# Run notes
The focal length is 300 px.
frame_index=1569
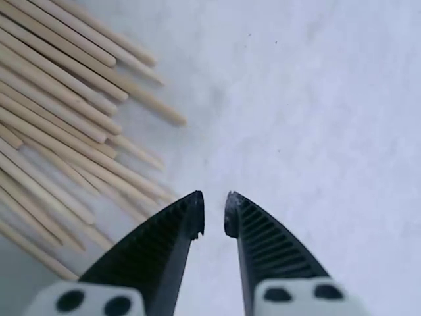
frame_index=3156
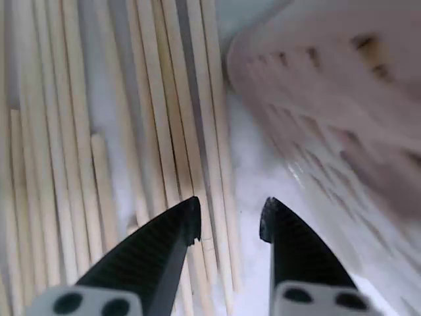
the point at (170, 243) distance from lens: 10 cm
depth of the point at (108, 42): 14 cm
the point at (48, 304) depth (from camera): 7 cm
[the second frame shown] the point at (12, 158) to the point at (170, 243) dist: 10 cm
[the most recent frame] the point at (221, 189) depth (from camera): 16 cm
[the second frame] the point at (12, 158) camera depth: 15 cm
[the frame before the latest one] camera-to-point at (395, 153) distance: 17 cm
